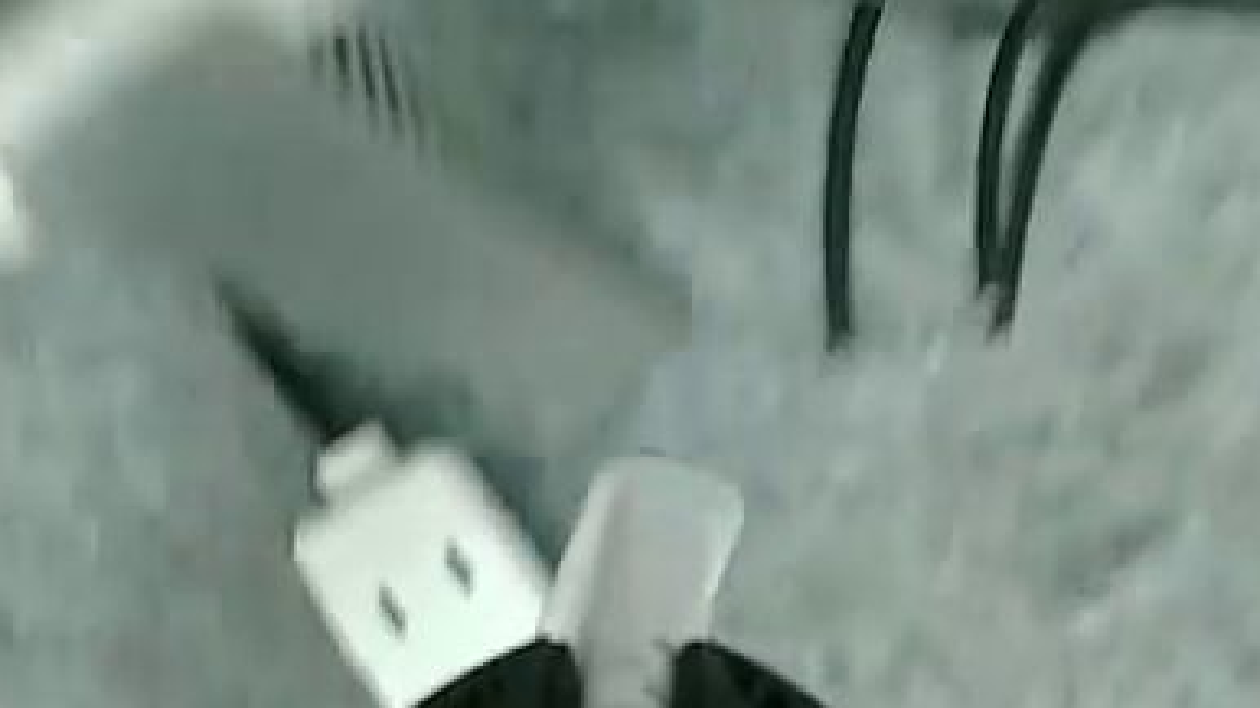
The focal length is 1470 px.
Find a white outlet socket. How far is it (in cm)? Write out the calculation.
Position in the image: (409, 575)
Edges: (314, 605), (502, 500)
Size in pixels = sqrt((502 - 314)**2 + (605 - 500)**2) = 215 px
Actual size ~ 3.2 cm
Depth = focal length * actual size / size in pixels = 1470 * 3.2 / 215 = 21.9 cm
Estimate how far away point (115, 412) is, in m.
0.234
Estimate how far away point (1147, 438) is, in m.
0.250
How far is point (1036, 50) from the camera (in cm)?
25.3
